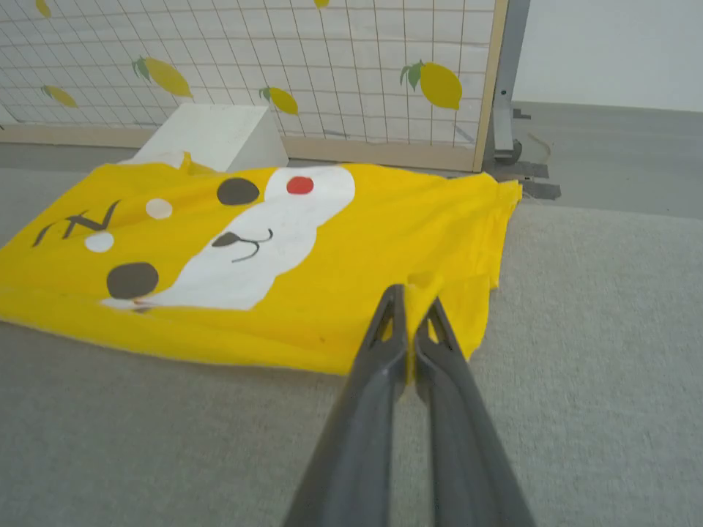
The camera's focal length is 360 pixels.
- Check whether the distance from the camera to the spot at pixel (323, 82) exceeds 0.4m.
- yes
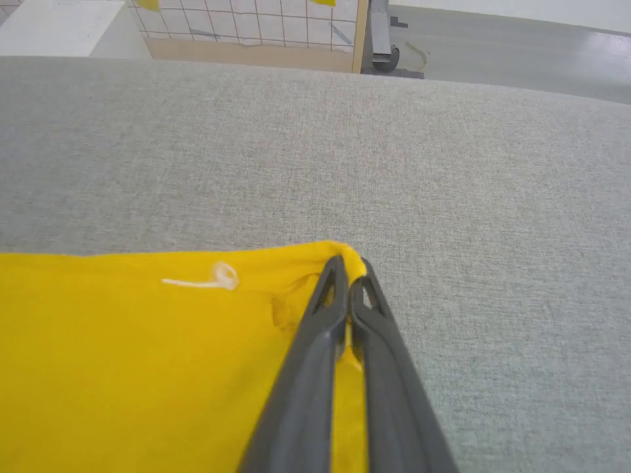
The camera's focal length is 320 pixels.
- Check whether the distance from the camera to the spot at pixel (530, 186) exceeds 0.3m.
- no
